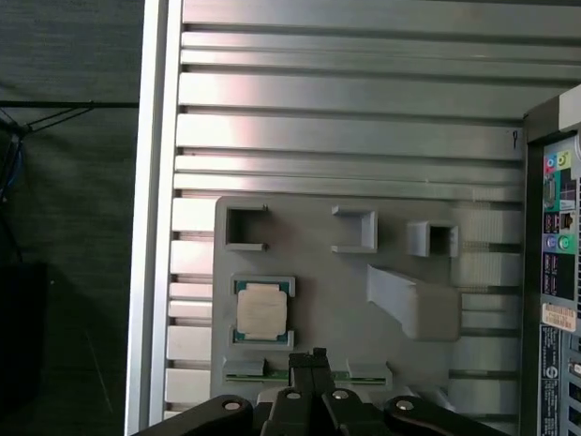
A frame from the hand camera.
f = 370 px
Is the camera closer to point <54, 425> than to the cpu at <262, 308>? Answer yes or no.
No
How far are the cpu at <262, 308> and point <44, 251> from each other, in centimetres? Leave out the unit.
117.6
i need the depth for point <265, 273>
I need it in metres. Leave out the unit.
0.340
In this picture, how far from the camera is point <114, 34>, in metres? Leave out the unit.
1.246
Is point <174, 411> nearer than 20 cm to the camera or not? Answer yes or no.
No
